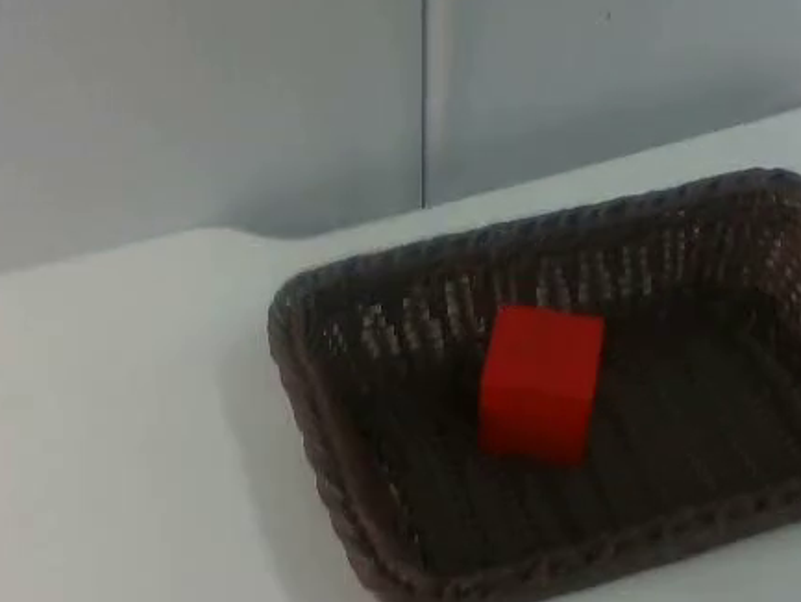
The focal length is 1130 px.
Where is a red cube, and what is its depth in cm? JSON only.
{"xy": [544, 351], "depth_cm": 49.9}
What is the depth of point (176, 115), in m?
0.568
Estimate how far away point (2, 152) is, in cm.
54.5
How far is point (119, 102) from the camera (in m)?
0.549
